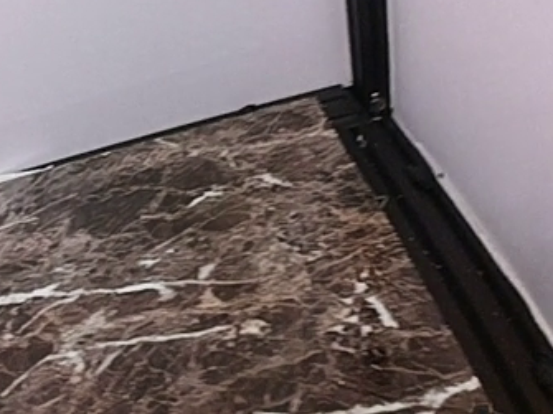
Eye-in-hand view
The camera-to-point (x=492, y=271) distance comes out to 374 mm.
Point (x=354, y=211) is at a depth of 381 mm.
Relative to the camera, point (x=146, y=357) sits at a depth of 316 mm.
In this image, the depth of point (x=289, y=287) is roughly 342 mm.
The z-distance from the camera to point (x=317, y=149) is 437 mm.
